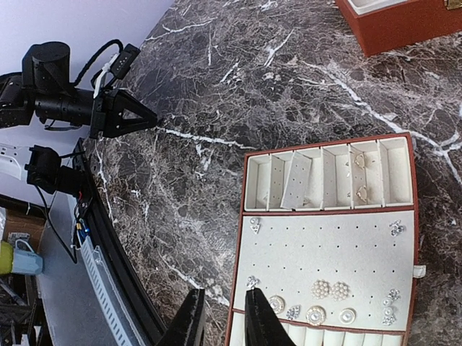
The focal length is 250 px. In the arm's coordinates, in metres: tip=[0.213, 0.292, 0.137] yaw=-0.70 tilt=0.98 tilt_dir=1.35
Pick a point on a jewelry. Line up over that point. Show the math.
Jewelry: pixel (315, 313)
Spot straight below the gripper: (303, 281)
Error right in the picture ≈ 0.010 m
Error up in the picture ≈ -0.026 m
Picture right, in the arm's axes = (cos(yaw), sin(yaw)) = (cos(-0.70), sin(-0.70)) = (0.765, -0.644)
Picture up, in the arm's axes = (-sin(yaw), cos(yaw)) = (0.644, 0.765)
Move = error right * picture right + error up * picture up = 0.010 * (0.765, -0.644) + (-0.026) * (0.644, 0.765) = (-0.009, -0.026) m
New position = tip + move = (0.213, 0.292) + (-0.009, -0.026) = (0.204, 0.266) m
Length of the move = sqrt((-0.009)^2 + (-0.026)^2) = 0.028 m
Lined up already (within 0.02 m)? 0.028 >= 0.02, so no
